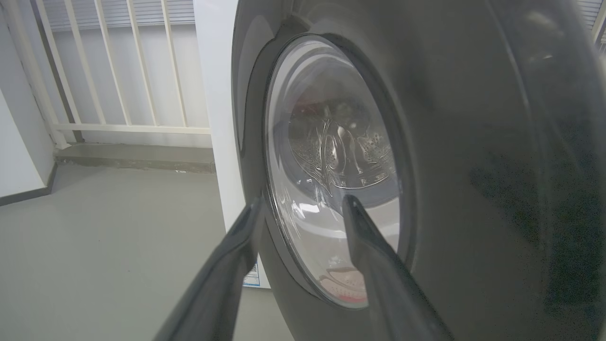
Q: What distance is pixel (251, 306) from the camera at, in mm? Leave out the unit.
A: 607
